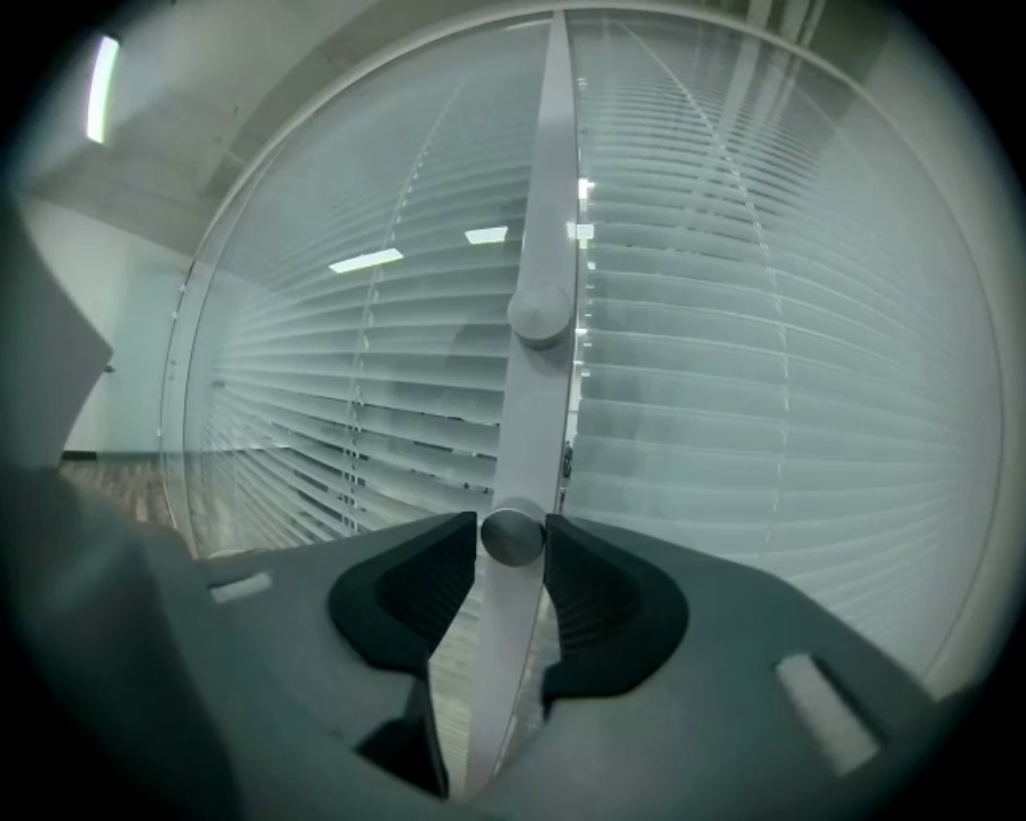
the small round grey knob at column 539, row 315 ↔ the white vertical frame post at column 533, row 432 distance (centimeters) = 5
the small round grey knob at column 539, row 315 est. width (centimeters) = 3
